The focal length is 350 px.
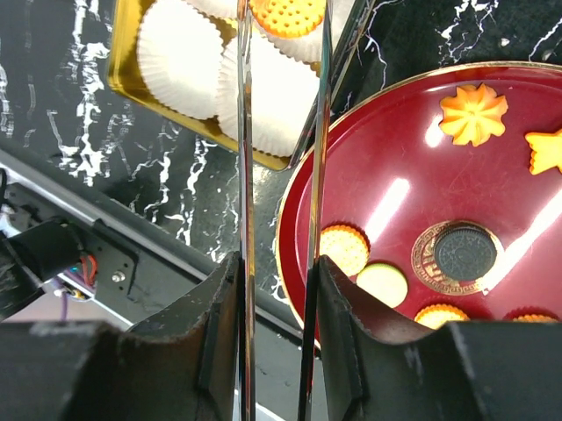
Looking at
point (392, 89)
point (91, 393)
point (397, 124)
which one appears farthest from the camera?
point (397, 124)

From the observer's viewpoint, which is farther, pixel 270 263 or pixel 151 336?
pixel 270 263

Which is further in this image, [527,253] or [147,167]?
[147,167]

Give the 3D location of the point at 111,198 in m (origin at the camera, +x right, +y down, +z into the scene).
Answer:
(-0.199, -0.018, 0.395)

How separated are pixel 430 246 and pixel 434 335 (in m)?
0.277

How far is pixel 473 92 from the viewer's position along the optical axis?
0.233m

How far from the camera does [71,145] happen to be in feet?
1.266

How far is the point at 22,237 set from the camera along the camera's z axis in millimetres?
376

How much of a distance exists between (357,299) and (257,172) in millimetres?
243

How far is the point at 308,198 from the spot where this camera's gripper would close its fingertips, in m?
0.164

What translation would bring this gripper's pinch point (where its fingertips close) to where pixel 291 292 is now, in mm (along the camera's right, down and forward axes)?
(9, 56, 180)

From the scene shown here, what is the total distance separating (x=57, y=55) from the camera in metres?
0.348

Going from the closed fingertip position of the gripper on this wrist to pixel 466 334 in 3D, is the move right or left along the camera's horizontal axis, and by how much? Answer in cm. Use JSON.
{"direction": "right", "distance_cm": 1.9}

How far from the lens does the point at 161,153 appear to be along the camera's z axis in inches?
13.77

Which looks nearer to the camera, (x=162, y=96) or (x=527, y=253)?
(x=527, y=253)

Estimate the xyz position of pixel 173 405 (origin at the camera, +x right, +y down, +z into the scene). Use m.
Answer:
(-0.016, 0.028, 0.050)

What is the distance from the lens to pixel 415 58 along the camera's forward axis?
24.6cm

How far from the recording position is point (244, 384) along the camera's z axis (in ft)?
0.353

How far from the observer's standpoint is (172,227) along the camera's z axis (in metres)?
0.381

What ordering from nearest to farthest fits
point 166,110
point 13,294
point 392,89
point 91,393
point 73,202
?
point 91,393, point 392,89, point 166,110, point 13,294, point 73,202

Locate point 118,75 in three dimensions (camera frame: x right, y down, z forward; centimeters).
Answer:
(-13.6, -11.4, 28.1)

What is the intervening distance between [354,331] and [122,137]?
1.180 ft

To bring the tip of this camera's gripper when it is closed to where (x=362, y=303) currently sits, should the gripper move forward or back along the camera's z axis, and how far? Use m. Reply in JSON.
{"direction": "back", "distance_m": 0.061}

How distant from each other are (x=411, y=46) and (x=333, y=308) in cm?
22.8

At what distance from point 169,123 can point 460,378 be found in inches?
13.57

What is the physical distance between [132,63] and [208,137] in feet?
0.322

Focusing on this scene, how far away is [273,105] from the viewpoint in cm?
28.5
